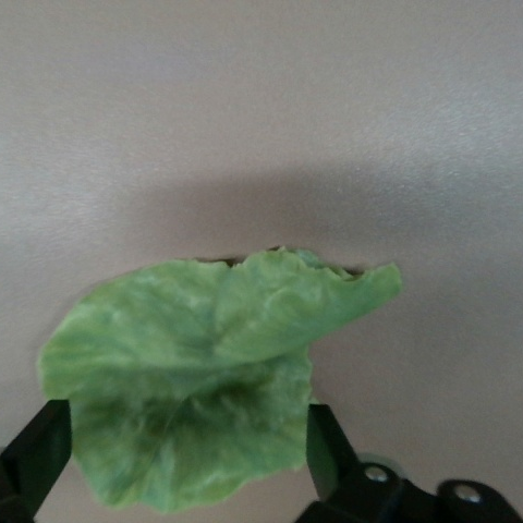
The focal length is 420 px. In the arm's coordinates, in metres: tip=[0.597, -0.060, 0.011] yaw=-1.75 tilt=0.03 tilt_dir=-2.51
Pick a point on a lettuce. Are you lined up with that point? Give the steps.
Lettuce: pixel (180, 364)
Spot straight below the gripper: (190, 417)
Gap right in the picture ≈ -0.003 m
Gap up in the picture ≈ 0.024 m
Picture right, in the arm's axes = (cos(yaw), sin(yaw)) = (cos(-1.75), sin(-1.75)) = (-0.178, -0.984)
Picture up, in the arm's axes = (-sin(yaw), cos(yaw)) = (0.984, -0.178)
Move = gap right × picture right + gap up × picture up = -0.003 × (-0.178, -0.984) + 0.024 × (0.984, -0.178) = (0.024, -0.001) m
New position = tip + move = (0.597, -0.060) + (0.024, -0.001) = (0.621, -0.061) m
Distance to move = √(0.024² + (-0.001)²) = 0.024 m
Lined up (within 0.02 m)? 0.024 ≥ 0.02, so no
